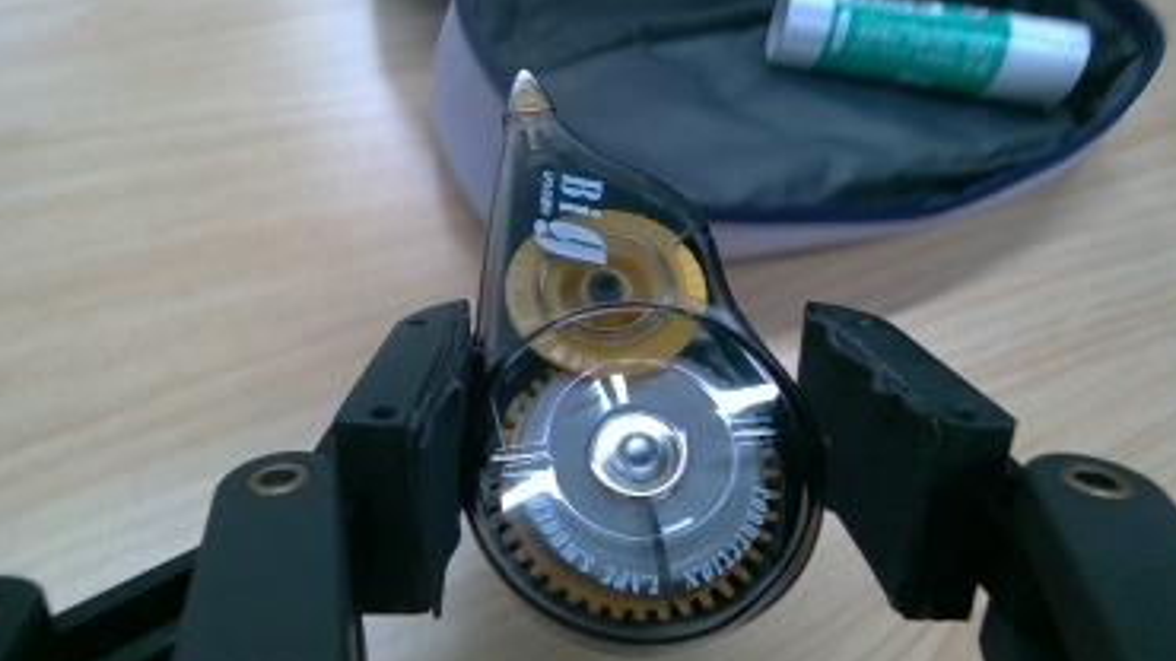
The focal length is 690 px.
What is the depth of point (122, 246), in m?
0.178
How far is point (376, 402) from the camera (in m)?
0.077
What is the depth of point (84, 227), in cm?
18.0
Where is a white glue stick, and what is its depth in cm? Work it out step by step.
Position in the image: (875, 36)
Edge pixels: (773, 18), (1081, 67)
Apparent size = √((1081 − 773)² + (67 − 18)²) = 312 px
Real size ≈ 9.7 cm
Distance = focal length × real size / apparent size = 690 × 9.7 / 312 = 21.5 cm
